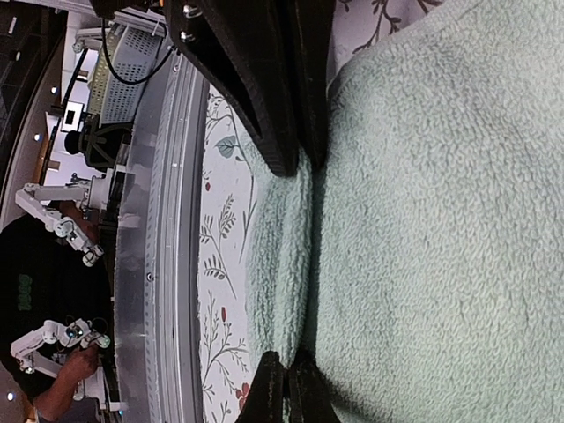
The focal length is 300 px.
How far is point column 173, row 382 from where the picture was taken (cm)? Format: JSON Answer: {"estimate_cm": 22.3}
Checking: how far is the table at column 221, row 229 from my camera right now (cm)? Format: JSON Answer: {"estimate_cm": 17.5}
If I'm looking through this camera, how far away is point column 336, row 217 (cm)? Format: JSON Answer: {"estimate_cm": 9.2}
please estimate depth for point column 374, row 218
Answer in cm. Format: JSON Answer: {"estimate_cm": 7.9}
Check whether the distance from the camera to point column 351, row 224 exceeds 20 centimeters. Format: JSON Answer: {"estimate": false}
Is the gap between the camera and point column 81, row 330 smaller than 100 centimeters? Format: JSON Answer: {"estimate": true}
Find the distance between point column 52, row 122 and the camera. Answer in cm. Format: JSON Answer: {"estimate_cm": 285.6}
